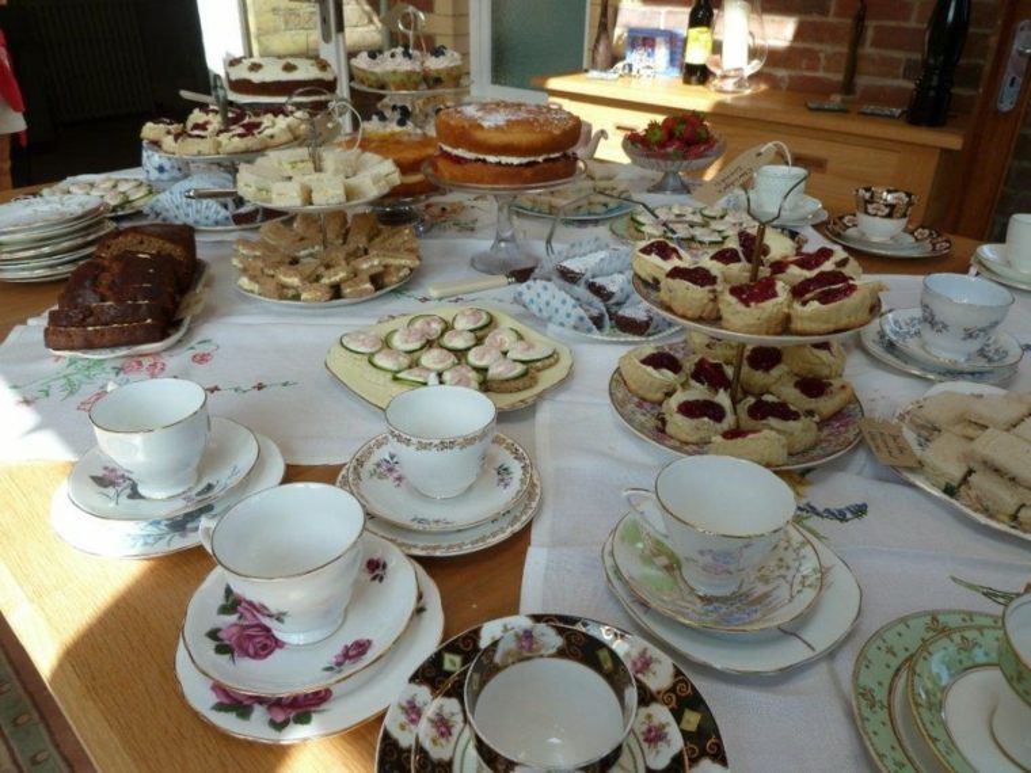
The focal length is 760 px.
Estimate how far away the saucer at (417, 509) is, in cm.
84.8
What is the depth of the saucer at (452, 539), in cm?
79.3
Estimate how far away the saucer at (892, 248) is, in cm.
160.3
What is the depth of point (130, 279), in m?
1.163
